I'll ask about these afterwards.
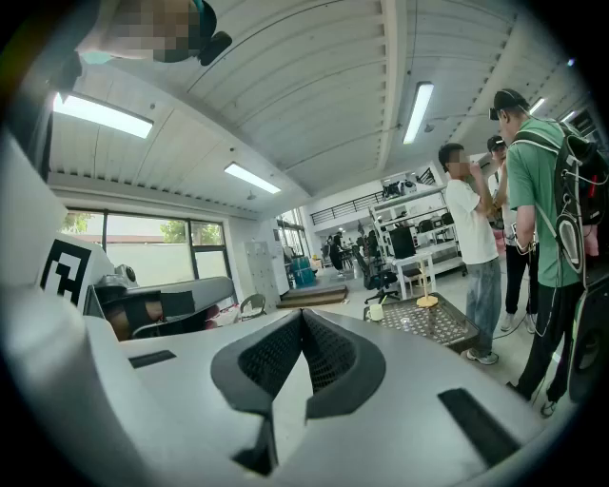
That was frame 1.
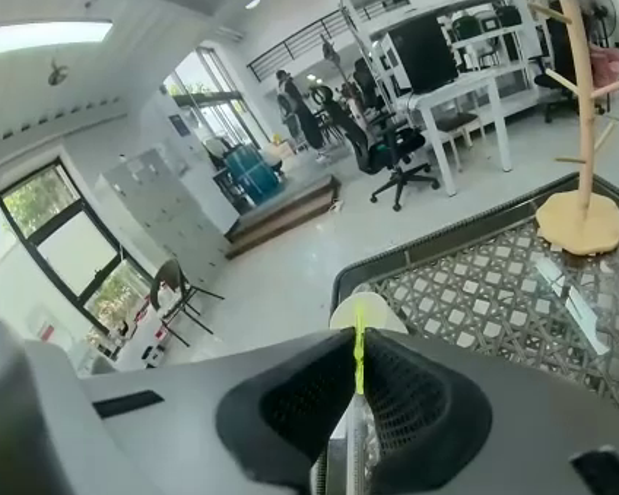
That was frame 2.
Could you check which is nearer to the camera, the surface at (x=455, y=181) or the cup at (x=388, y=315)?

Looks like the cup at (x=388, y=315).

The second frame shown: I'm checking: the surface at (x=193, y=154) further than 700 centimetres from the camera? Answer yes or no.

No.

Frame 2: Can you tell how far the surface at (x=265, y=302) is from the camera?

About 181 centimetres.

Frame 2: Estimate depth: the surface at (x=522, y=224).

It's about 26 centimetres away.

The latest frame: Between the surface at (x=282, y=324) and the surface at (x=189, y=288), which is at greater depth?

I think the surface at (x=189, y=288).

